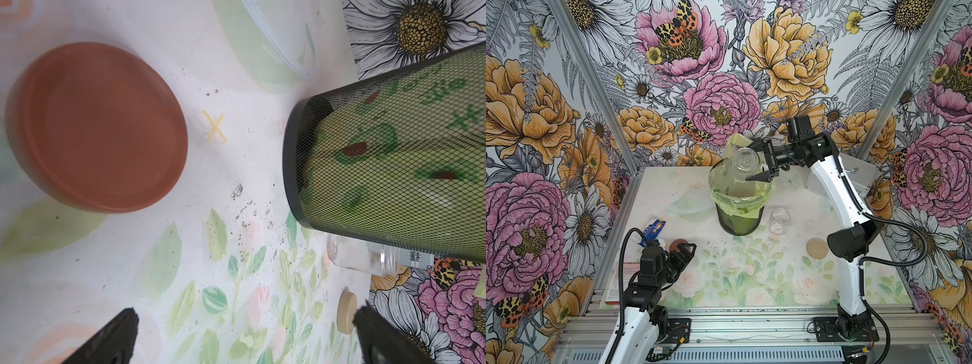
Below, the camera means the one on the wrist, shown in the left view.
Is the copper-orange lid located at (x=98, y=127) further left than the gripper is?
yes

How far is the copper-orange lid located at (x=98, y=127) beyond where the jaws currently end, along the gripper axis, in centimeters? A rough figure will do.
5 cm

